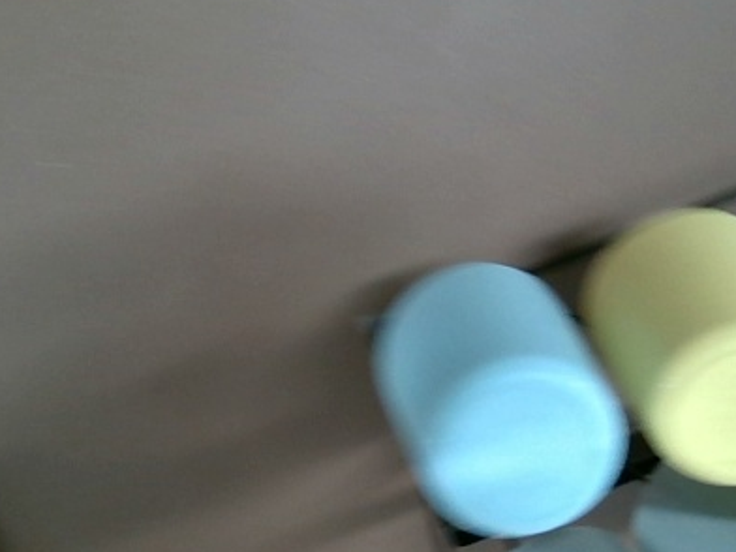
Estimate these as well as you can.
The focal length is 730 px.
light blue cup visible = True
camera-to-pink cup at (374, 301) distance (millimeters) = Pink cup not found
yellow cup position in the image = (718, 344)
